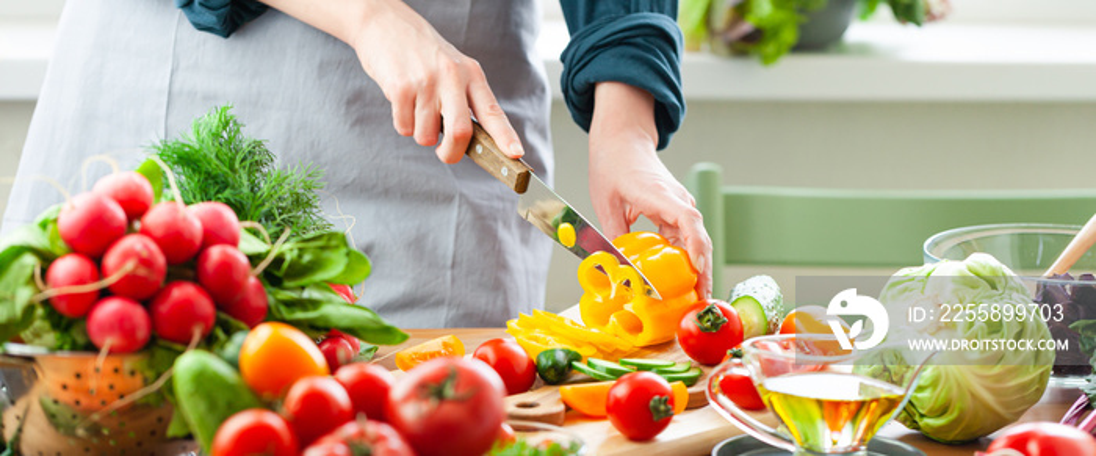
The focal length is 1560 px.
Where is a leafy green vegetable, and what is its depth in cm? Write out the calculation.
Pixel: (965, 373)
Edges: (946, 262), (982, 436)
Span in the image = √((982 − 946)² + (436 − 262)²) = 178 px
Physical span ≈ 13.0 cm
Depth = focal length × physical span ÷ span in the image = 1560 × 13.0 ÷ 178 = 113.9 cm
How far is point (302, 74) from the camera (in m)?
1.636
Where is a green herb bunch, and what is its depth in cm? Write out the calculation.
Pixel: (243, 176)
Edges: (162, 141), (331, 226)
Span in the image = √((331 − 162)² + (226 − 141)²) = 189 px
Physical span ≈ 15.6 cm
Depth = focal length × physical span ÷ span in the image = 1560 × 15.6 ÷ 189 = 128.8 cm
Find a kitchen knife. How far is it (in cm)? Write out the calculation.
Pixel: (544, 202)
Edges: (472, 140), (661, 298)
Span in the image = √((661 − 472)² + (298 − 140)²) = 246 px
Physical span ≈ 22.2 cm
Depth = focal length × physical span ÷ span in the image = 1560 × 22.2 ÷ 246 = 140.8 cm
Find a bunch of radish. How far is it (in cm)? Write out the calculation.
Pixel: (143, 262)
Edges: (61, 238), (265, 290)
Span in the image = √((265 − 61)² + (290 − 238)²) = 211 px
Physical span ≈ 13.5 cm
Depth = focal length × physical span ÷ span in the image = 1560 × 13.5 ÷ 211 = 99.8 cm
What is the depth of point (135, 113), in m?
1.677
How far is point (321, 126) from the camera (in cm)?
164.4
